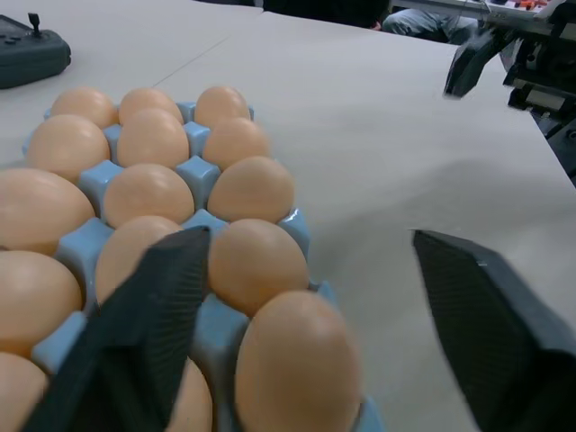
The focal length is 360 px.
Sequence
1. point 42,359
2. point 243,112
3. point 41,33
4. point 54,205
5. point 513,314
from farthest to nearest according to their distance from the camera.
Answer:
1. point 41,33
2. point 243,112
3. point 54,205
4. point 42,359
5. point 513,314

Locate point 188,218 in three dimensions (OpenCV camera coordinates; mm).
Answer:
(-45, 1, 163)

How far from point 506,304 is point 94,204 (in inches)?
6.65

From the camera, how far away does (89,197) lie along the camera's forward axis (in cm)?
16.9

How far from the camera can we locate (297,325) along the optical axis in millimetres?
102

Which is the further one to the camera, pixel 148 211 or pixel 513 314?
pixel 148 211

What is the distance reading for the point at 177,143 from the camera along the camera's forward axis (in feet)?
0.62

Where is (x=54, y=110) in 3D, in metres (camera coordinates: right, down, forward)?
(-0.140, -0.064, 0.210)

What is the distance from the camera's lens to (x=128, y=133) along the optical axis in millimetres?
185

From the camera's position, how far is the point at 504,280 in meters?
0.07

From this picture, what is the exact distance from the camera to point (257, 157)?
0.585ft

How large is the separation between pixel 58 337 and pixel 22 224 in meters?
0.06

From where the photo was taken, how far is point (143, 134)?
0.601 ft

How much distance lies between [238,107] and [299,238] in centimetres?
11.0

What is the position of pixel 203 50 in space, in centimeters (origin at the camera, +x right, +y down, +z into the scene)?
(-10.4, -20.7, 44.0)

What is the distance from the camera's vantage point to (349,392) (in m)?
0.10

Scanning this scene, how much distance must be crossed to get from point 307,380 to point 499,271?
5.5cm

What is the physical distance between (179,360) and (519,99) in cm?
23.7

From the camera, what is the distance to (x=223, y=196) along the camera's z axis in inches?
6.69

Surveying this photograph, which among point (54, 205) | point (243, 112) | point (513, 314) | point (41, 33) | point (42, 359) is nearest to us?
point (513, 314)

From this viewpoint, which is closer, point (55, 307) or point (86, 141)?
point (55, 307)

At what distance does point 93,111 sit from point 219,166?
8.7 centimetres

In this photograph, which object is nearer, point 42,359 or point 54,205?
point 42,359
